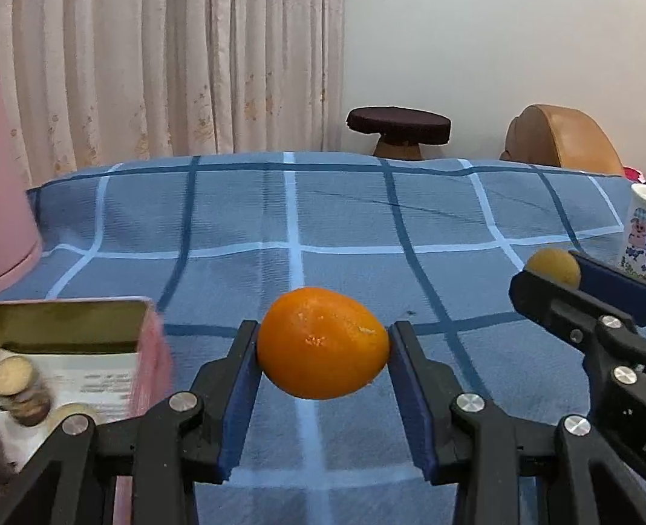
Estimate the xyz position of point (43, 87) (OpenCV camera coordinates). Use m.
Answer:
(-0.754, -0.452, 0.704)

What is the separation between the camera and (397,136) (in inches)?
78.07

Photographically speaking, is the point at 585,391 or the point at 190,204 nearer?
the point at 585,391

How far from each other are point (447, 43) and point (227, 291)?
245.7 centimetres

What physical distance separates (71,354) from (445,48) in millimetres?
2573

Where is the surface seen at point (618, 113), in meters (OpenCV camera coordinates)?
(1.974, -0.944, 1.740)

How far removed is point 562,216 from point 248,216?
35.7 cm

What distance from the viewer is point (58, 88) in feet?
2.40

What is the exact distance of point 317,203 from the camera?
0.37 m

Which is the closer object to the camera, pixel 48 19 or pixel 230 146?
pixel 48 19

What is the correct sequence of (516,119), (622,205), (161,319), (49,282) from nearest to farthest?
1. (161,319)
2. (49,282)
3. (622,205)
4. (516,119)

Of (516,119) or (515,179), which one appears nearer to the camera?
(515,179)

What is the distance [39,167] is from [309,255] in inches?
37.20

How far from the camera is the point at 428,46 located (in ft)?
6.92

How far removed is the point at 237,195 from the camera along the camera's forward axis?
365 millimetres

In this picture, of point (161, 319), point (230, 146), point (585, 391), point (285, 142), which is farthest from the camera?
point (285, 142)

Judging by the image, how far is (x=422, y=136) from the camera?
194.9cm

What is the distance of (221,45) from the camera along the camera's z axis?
1269mm

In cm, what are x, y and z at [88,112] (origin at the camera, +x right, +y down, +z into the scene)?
(-70.5, -43.5, 88.7)

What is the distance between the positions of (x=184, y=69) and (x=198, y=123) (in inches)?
8.60

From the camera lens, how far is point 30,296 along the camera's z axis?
252 millimetres

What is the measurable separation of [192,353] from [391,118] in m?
2.01

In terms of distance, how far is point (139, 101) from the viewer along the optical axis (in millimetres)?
1033
